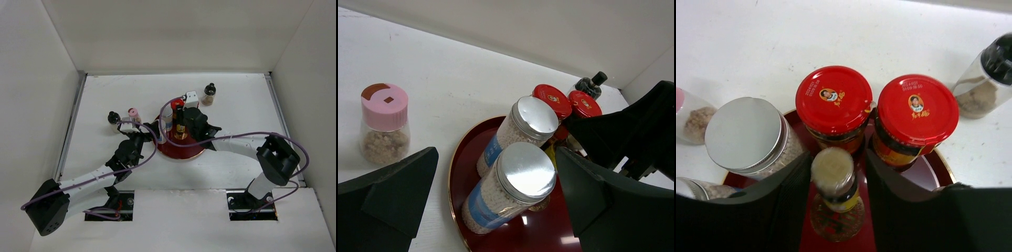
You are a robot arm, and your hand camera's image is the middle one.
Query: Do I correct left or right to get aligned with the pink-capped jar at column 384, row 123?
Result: Looks like left.
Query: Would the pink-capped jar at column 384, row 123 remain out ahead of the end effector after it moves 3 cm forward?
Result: yes
